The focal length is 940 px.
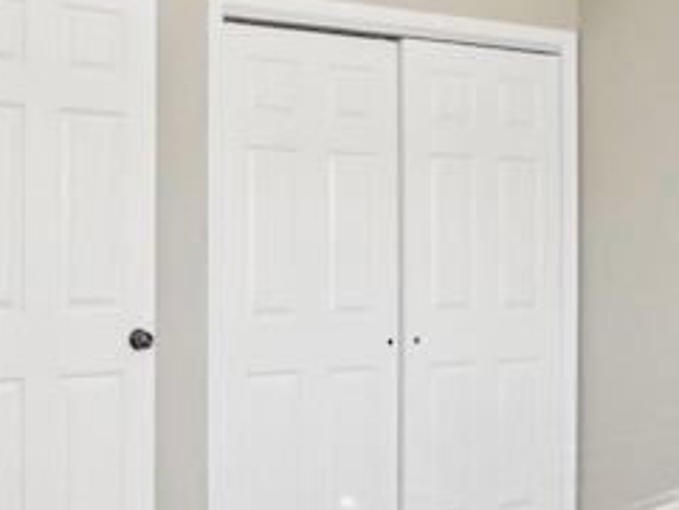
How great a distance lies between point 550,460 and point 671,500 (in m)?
0.47

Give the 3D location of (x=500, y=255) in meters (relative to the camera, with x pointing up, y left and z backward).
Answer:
(0.00, -0.62, -3.94)

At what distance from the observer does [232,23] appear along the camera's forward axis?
10.8 ft

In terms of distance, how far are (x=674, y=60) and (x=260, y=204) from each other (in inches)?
64.9

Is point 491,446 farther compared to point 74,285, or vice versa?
point 491,446

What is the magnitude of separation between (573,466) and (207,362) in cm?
175

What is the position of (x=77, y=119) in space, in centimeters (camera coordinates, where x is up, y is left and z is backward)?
(41, 79, -274)

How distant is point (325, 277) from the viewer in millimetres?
3488

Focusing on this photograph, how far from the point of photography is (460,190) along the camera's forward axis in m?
3.82

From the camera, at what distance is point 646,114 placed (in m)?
3.86

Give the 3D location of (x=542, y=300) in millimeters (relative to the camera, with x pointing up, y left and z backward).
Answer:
(-184, -801, -4048)

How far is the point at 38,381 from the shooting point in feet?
8.74

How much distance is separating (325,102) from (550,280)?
127 centimetres

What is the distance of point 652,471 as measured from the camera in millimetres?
3829

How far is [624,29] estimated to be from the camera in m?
3.94

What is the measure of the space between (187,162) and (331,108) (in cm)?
64

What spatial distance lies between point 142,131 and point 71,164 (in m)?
0.27

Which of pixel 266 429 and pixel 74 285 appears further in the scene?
pixel 266 429

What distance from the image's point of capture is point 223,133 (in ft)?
10.6

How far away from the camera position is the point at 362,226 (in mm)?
3574
